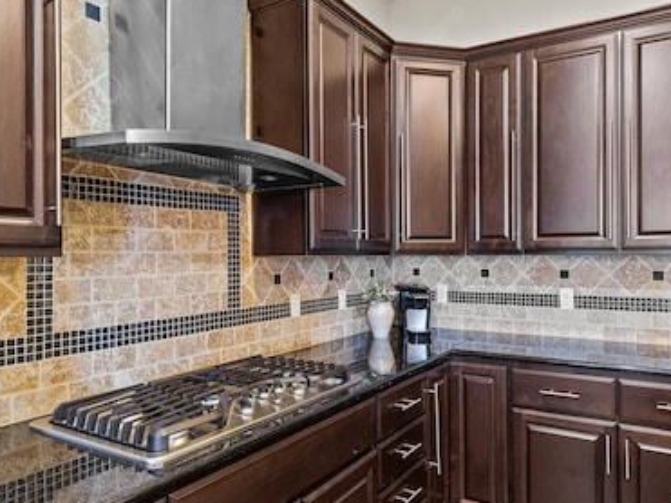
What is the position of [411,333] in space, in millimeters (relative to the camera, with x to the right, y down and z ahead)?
(424, 454, 2972)

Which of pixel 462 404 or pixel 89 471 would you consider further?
pixel 462 404

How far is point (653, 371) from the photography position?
2.23 m

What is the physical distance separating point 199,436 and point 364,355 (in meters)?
1.28

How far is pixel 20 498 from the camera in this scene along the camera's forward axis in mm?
1083

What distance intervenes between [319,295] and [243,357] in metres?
0.61

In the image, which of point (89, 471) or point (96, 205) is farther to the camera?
point (96, 205)

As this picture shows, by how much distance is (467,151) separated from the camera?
298 cm

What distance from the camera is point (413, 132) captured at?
9.59 feet

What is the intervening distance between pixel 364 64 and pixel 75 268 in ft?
5.38

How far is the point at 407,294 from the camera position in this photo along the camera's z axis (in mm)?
2970

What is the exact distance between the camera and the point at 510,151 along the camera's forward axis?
285cm

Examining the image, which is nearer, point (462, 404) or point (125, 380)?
point (125, 380)

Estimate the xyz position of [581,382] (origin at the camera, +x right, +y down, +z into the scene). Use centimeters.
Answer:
(111, 59, 239)

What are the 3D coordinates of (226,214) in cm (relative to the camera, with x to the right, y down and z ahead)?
(-45, -16, 228)

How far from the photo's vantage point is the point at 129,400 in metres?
1.62

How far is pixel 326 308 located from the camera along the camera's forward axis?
9.38 feet

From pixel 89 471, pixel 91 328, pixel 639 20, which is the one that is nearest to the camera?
pixel 89 471

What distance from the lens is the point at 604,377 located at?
7.68 feet

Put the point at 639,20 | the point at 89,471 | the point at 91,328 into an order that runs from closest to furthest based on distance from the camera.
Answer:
the point at 89,471
the point at 91,328
the point at 639,20

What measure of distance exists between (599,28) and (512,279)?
1395mm

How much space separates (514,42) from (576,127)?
1.86ft

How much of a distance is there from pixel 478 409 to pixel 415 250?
875mm
